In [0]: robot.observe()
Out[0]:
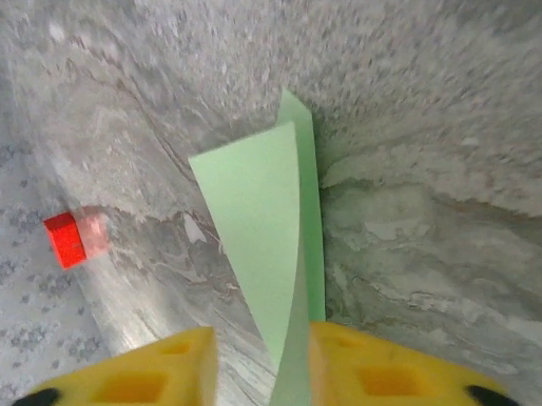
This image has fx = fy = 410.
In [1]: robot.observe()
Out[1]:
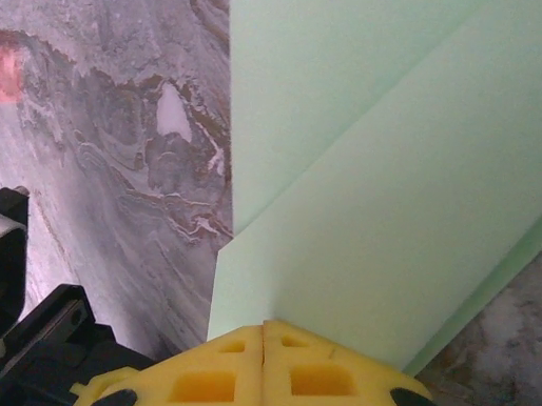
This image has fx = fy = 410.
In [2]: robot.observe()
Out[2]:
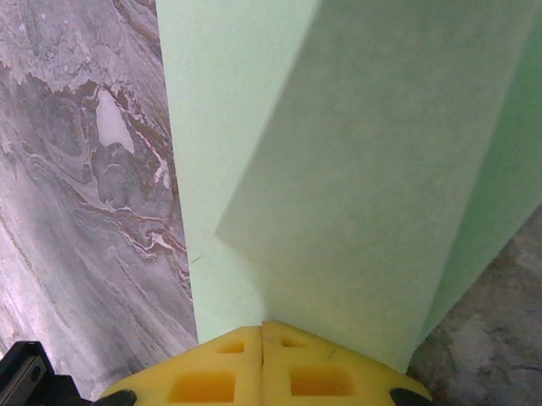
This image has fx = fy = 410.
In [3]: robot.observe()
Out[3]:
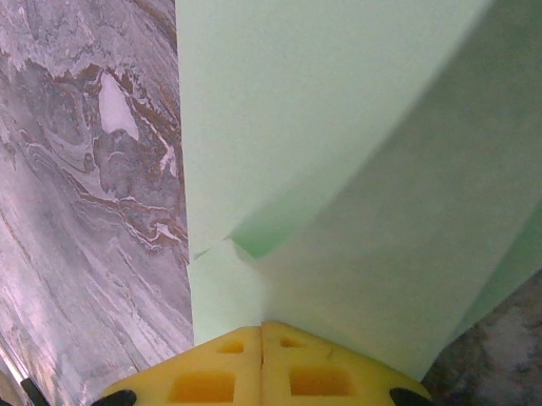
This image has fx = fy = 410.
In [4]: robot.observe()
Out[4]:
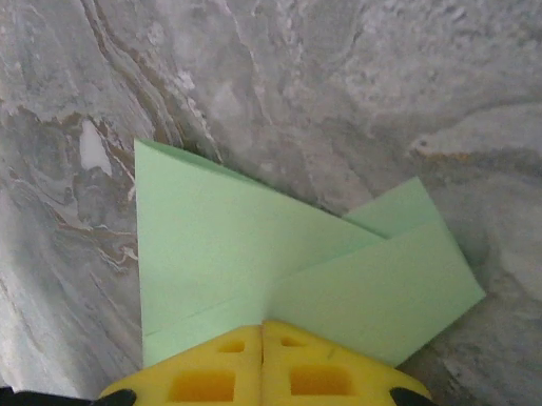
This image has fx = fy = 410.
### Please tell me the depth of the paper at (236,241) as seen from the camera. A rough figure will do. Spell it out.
Nine centimetres.

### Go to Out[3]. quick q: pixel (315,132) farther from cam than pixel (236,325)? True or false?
False.

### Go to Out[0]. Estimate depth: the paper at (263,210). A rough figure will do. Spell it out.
Sixteen centimetres.

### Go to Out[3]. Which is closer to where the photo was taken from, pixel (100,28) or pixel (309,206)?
Pixel (309,206).

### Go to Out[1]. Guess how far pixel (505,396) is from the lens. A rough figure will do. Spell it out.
Seven centimetres.

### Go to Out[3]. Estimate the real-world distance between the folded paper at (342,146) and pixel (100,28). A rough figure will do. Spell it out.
Eight centimetres.

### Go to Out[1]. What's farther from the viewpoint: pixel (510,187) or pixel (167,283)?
Pixel (167,283).

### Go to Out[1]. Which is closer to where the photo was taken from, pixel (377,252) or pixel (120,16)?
Pixel (377,252).

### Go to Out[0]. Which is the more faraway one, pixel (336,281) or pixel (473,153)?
Pixel (336,281).

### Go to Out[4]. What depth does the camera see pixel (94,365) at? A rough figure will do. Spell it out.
Eighteen centimetres.

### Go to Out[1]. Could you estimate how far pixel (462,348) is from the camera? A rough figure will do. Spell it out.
Seven centimetres.

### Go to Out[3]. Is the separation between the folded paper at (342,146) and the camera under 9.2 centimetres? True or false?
True.

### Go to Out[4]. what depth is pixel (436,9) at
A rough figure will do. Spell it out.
Six centimetres.

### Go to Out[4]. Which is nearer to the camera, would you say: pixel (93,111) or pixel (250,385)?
Pixel (250,385).

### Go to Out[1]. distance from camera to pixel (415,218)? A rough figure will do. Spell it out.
Seven centimetres.

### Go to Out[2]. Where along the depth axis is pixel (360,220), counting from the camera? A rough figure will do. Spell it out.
Seven centimetres.

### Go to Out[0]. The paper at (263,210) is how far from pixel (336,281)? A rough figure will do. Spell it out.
Four centimetres.

